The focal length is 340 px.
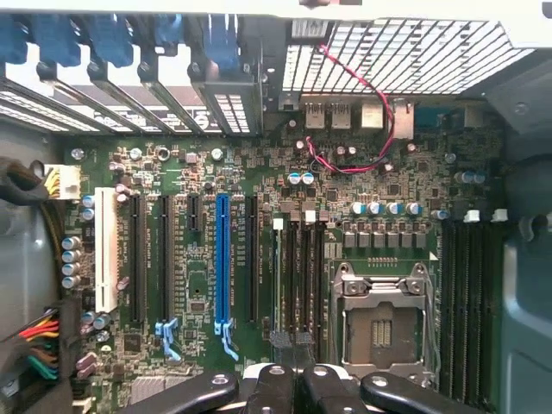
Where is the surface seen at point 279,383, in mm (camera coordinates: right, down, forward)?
(1, 45, 89)

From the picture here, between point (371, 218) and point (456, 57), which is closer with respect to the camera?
point (456, 57)

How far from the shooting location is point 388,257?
0.25 m

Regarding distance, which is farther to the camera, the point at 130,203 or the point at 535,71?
the point at 130,203

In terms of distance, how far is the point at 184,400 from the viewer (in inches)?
2.99

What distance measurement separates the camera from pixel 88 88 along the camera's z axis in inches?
5.89

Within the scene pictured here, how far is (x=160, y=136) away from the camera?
24.4 cm

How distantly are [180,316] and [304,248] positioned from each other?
0.10 metres

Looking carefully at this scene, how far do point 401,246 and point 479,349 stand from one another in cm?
9.9

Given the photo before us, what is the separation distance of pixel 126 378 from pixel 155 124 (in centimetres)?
18.3

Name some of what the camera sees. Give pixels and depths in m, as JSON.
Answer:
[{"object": "bare processor socket", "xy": [381, 321], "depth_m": 0.248}]

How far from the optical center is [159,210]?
0.24 meters

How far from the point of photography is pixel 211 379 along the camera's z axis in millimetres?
86

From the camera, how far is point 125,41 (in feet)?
0.41

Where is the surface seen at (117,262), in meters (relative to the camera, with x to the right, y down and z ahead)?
(-0.114, 0.037, 0.244)

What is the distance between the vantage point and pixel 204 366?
24.7 centimetres

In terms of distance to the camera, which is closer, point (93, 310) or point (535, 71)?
point (535, 71)

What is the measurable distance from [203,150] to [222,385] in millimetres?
187
